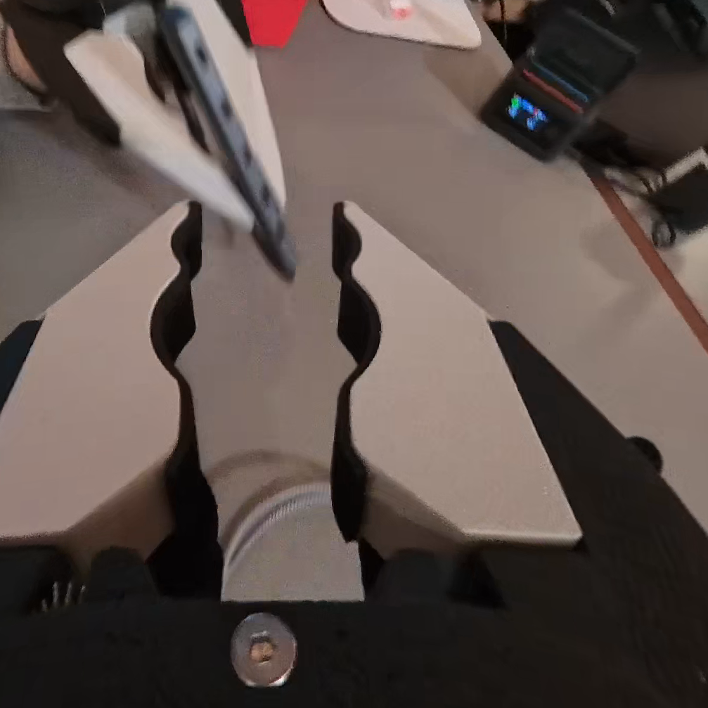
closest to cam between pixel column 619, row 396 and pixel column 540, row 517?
Pixel column 540, row 517.
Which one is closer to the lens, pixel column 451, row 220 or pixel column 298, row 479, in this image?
Pixel column 298, row 479.
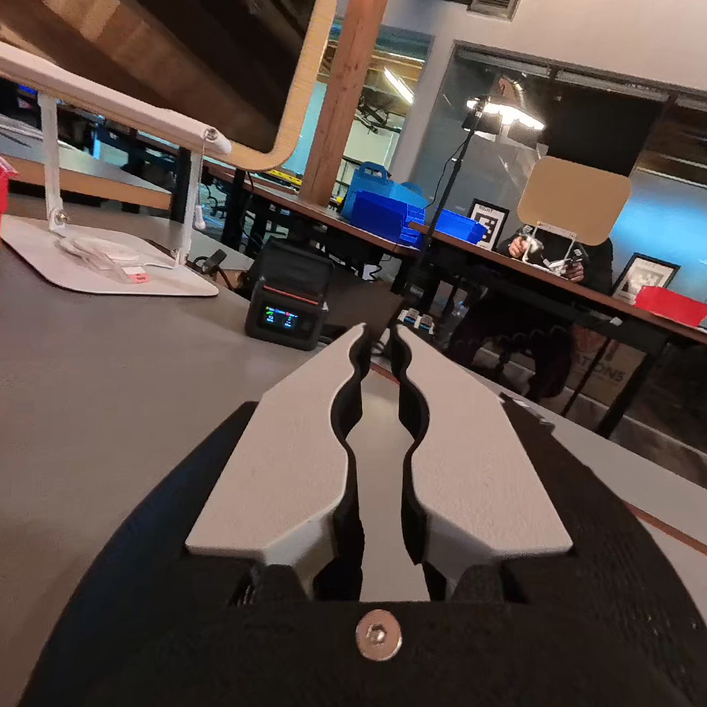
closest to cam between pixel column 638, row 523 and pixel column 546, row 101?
Pixel column 638, row 523.
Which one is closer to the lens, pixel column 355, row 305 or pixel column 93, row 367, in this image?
Pixel column 93, row 367.
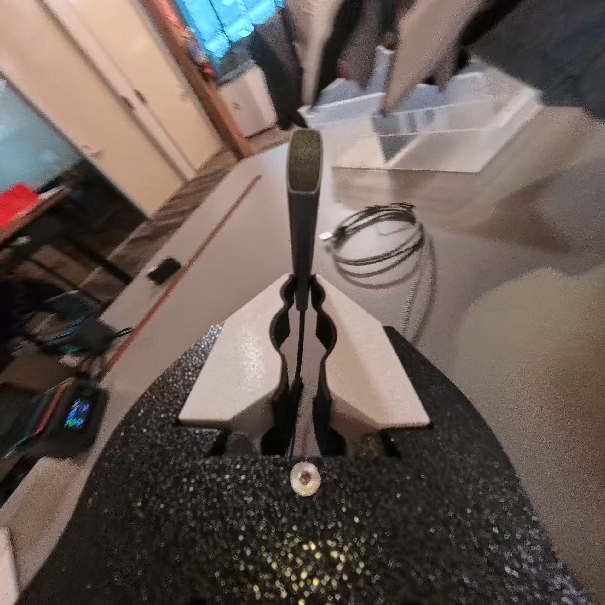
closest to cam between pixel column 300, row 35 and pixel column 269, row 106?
Pixel column 300, row 35.
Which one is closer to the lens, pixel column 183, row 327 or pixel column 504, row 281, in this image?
Pixel column 504, row 281.
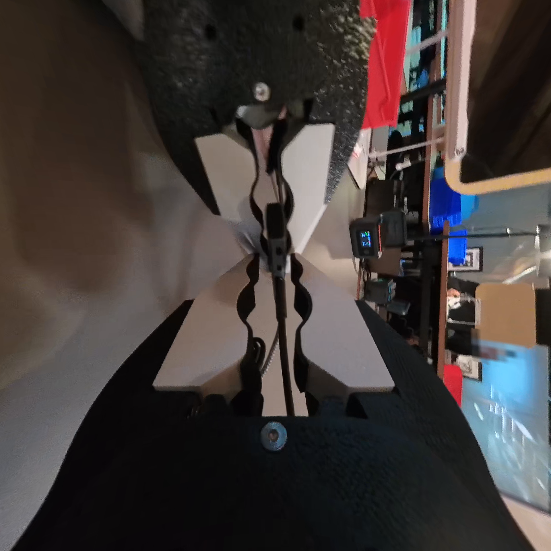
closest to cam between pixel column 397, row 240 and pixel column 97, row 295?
Pixel column 97, row 295.
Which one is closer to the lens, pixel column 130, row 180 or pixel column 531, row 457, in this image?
Pixel column 130, row 180.
